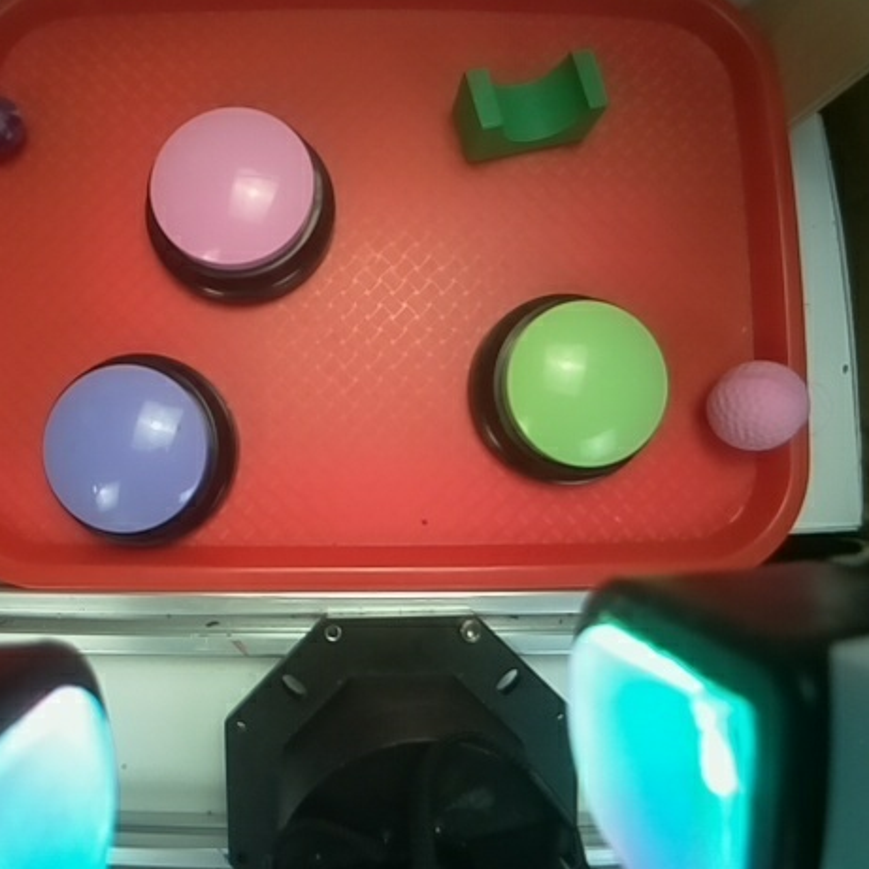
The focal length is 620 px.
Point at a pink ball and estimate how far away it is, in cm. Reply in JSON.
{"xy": [756, 406], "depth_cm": 26.4}
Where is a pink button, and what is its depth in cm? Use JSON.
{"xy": [234, 191], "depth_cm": 26.5}
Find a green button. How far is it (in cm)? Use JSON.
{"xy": [585, 381], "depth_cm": 26.6}
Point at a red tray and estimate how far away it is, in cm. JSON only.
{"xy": [379, 530], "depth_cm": 29.8}
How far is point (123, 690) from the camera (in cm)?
29.8
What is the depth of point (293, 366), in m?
0.301
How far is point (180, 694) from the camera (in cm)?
29.9
